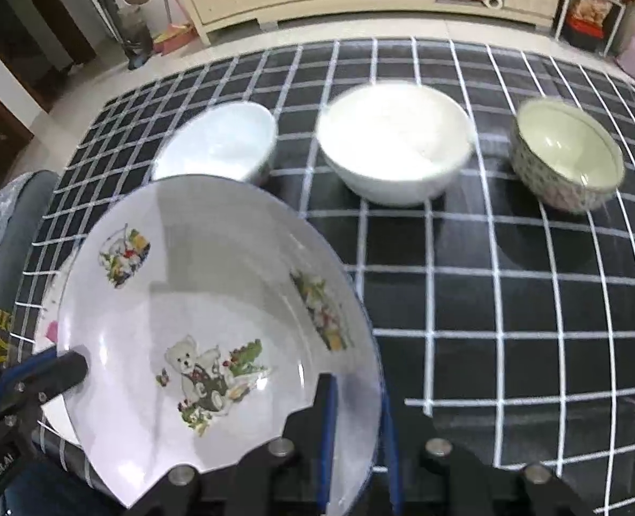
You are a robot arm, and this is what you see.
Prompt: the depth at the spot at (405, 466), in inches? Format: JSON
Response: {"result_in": 2.6}

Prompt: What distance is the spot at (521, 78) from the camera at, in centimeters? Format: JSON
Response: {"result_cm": 31.4}

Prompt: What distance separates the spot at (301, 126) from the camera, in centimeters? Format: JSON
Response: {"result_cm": 33.2}

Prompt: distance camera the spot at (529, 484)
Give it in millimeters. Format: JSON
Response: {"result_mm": 51}

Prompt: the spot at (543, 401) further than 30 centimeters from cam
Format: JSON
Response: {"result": false}

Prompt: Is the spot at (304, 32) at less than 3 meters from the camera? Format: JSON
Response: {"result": true}

